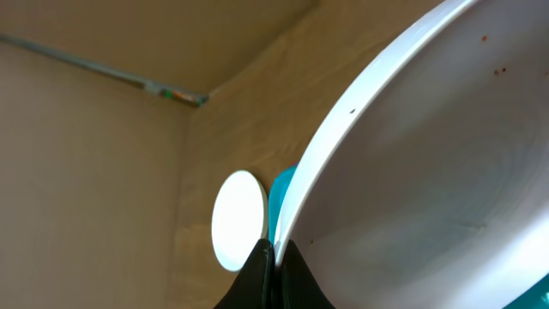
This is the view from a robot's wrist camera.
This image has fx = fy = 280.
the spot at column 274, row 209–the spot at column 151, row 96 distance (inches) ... 23.9
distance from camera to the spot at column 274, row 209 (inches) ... 18.3
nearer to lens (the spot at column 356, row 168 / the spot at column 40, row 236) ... spot at column 356, row 168
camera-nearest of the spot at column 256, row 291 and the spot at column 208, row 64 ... spot at column 256, row 291
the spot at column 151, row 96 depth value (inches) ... 33.6
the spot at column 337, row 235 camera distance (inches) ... 4.6
